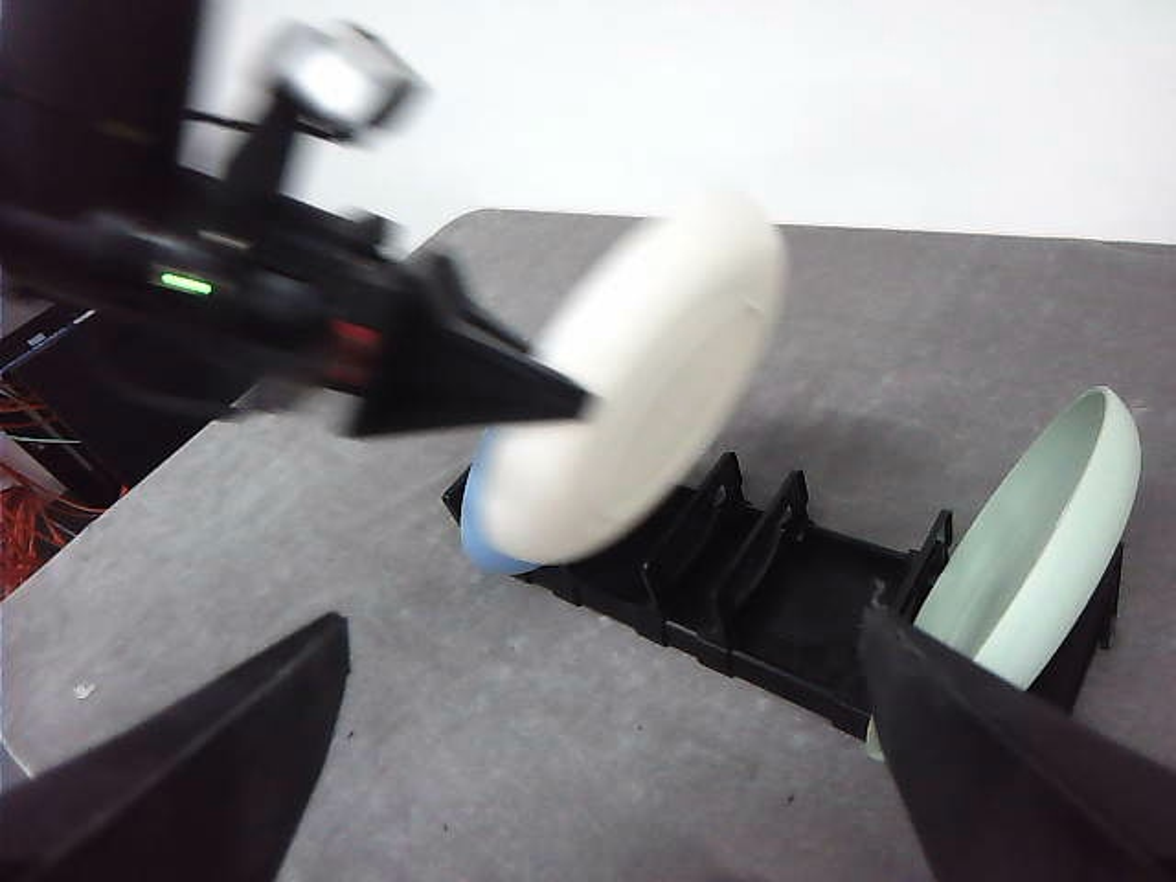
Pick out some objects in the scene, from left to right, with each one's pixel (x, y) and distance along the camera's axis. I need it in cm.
1. blue plate: [476, 544], 50.4 cm
2. black dish rack: [774, 599], 53.0 cm

